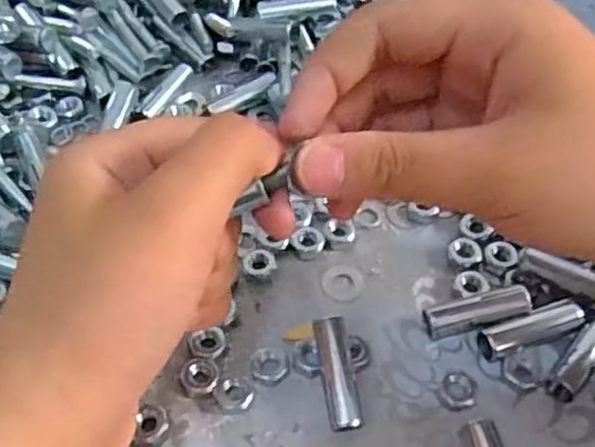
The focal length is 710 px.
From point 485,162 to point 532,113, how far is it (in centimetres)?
1.7

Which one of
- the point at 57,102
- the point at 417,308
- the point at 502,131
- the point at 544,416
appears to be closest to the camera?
the point at 502,131

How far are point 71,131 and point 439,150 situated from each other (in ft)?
0.666

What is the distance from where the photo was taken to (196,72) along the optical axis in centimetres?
35.3

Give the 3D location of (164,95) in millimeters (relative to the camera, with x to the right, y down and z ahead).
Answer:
(-64, -61, 339)

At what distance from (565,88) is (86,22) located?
251 mm

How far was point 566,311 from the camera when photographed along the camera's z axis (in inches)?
10.47

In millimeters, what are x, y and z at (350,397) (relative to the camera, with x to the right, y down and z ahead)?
(18, 59, 243)

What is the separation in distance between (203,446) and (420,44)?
0.483 feet

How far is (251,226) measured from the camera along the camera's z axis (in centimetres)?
29.9

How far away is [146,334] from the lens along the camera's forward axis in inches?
6.65

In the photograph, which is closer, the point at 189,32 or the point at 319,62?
the point at 319,62

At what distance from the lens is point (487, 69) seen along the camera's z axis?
0.194m

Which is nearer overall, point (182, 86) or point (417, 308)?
point (417, 308)

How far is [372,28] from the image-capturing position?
19.8 cm

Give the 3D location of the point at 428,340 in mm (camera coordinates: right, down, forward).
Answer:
(49, 44, 268)

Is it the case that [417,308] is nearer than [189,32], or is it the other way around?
[417,308]

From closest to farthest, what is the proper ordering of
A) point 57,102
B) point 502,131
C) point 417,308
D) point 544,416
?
point 502,131
point 544,416
point 417,308
point 57,102

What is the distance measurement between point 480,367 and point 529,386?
0.059 feet

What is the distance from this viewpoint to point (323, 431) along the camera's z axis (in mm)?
245

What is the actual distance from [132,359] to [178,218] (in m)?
0.036

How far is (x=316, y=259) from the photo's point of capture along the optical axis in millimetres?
288

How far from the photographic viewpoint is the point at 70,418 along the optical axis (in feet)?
0.530
